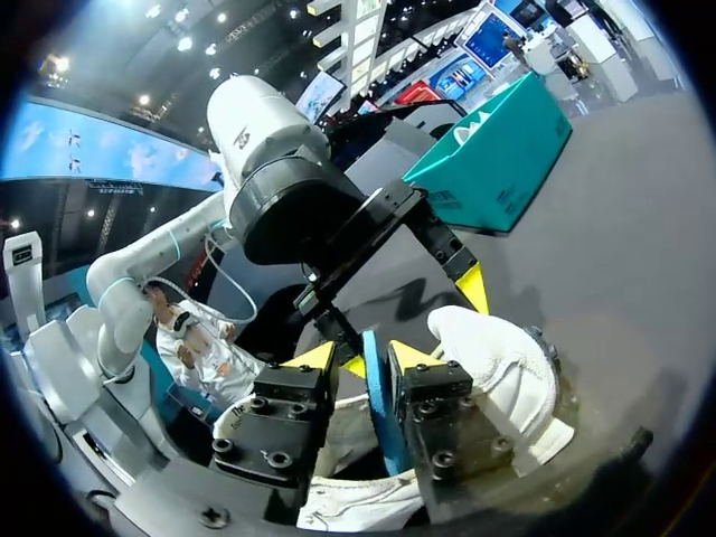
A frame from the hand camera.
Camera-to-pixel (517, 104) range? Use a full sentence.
From the lens, pixel (517, 104) is about 26.0 cm away.
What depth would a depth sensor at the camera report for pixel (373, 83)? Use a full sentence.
The camera is separated from pixel (373, 83) by 560.9 cm.
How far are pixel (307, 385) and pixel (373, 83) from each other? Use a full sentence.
The distance separating pixel (307, 385) and pixel (373, 83) is roughly 759.3 cm.
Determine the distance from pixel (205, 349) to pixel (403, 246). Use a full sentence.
The vector from pixel (205, 349) to pixel (403, 246) has a length of 130.2 cm.
